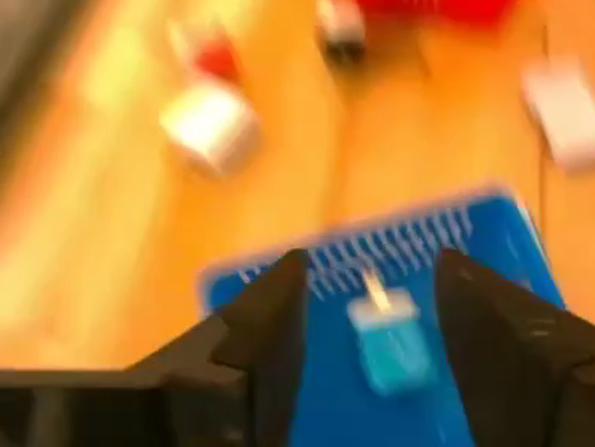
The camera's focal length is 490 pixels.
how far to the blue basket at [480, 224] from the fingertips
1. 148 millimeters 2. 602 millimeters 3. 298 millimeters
1
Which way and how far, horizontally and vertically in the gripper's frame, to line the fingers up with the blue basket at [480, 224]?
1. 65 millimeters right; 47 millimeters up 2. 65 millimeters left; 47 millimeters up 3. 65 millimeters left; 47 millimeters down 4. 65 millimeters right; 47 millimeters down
4
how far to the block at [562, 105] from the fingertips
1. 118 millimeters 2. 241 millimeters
2
